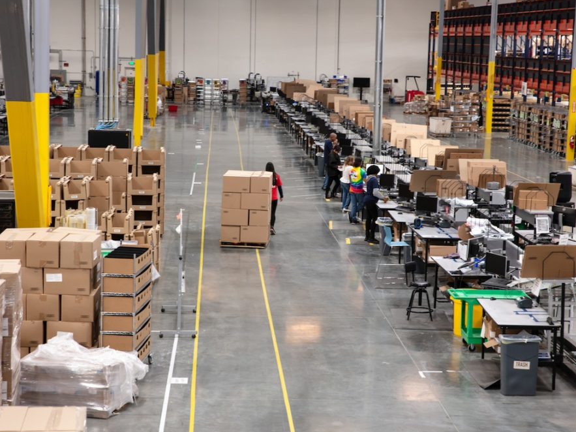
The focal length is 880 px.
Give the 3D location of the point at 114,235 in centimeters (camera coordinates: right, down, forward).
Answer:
(-273, 31, 1373)

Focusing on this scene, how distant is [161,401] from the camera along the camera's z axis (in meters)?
9.11

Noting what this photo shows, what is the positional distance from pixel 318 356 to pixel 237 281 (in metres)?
3.47

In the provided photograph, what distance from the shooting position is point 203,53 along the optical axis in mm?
50280

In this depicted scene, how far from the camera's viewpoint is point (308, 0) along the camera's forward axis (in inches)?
1999

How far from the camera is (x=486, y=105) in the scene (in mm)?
36437

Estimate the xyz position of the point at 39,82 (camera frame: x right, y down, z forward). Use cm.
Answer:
(-381, -204, 1337)

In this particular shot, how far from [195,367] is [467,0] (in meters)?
45.3

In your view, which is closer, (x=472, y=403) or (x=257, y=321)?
(x=472, y=403)

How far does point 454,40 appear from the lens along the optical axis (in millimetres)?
47607

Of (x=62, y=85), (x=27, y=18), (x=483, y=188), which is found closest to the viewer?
(x=27, y=18)

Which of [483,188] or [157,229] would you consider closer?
[157,229]

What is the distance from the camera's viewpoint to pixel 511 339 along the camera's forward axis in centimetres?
949

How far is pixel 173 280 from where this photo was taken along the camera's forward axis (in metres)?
13.7

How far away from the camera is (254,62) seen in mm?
50875

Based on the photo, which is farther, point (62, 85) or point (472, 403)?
point (62, 85)

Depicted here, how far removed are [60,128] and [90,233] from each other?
24.0 meters

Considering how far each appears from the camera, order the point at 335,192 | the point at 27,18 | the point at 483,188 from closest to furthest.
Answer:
the point at 27,18, the point at 483,188, the point at 335,192

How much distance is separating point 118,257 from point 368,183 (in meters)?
7.70

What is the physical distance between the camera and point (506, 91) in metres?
42.9

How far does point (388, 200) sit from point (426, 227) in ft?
7.57

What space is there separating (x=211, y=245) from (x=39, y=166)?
496 cm

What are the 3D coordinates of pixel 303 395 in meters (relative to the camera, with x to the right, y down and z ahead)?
(0.16, 1.93, 9.40)
